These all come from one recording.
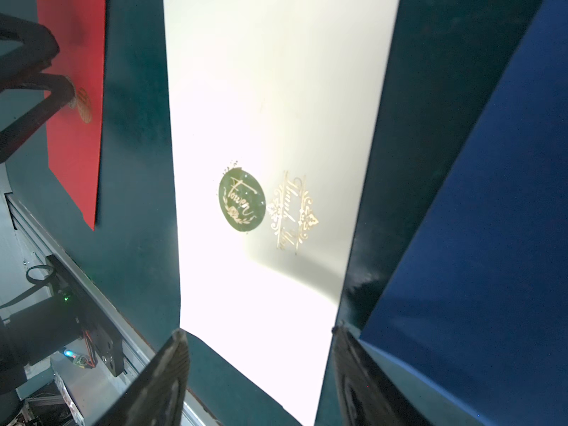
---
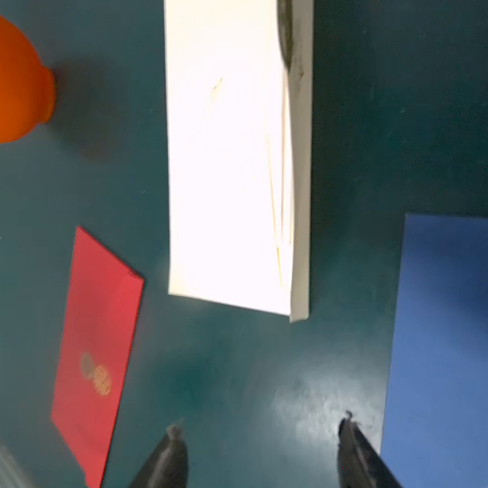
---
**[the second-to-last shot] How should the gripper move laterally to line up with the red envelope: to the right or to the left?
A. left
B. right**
A

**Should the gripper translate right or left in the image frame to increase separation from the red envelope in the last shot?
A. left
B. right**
B

